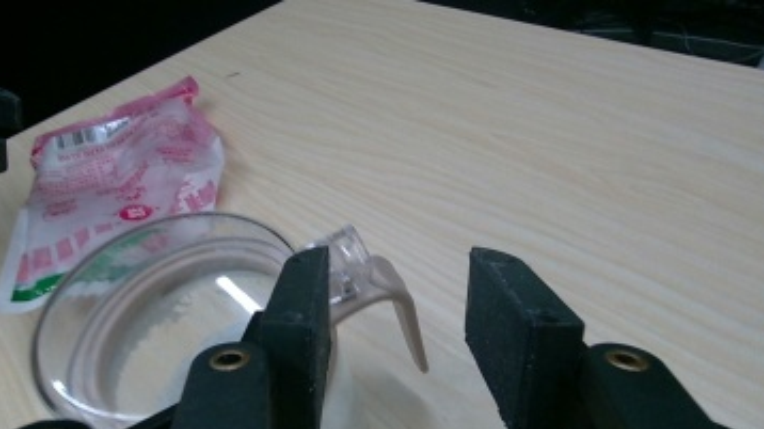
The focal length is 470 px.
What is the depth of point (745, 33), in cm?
138.9
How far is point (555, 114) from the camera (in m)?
0.341
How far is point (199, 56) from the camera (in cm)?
50.7
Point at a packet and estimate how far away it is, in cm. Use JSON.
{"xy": [129, 165], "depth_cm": 32.8}
